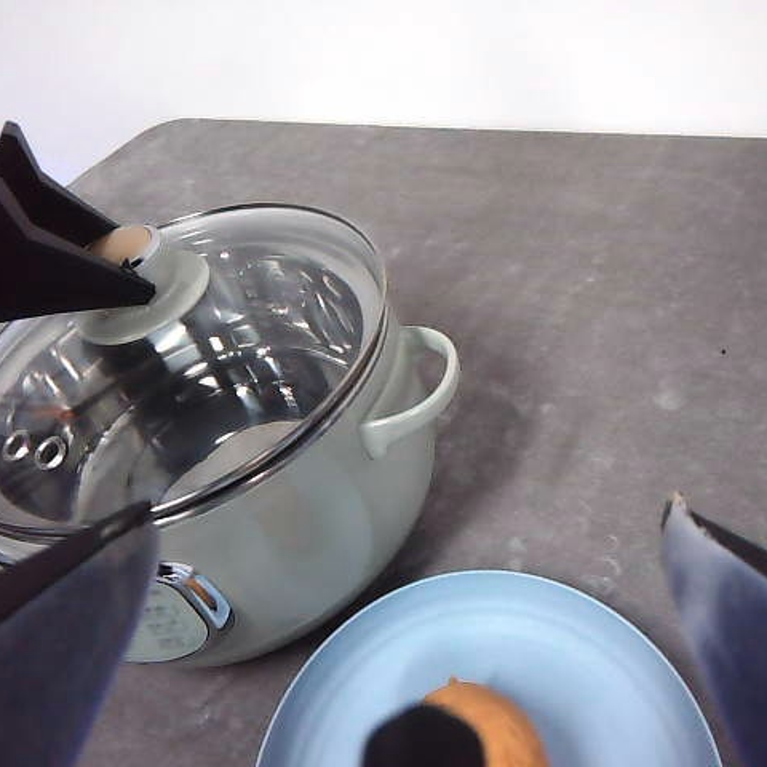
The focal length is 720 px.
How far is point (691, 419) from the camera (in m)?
0.447
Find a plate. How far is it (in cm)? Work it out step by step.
Location: (603, 695)
Edges: (302, 668), (673, 668)
Apparent size = 673 - 302 = 371 px
Real size ≈ 17.3 cm
Depth = focal length * real size / apparent size = 720 * 17.3 / 371 = 33.6 cm
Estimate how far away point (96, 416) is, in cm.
44.3
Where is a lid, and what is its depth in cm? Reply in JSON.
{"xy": [88, 414], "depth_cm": 43.9}
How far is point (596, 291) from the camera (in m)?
0.554
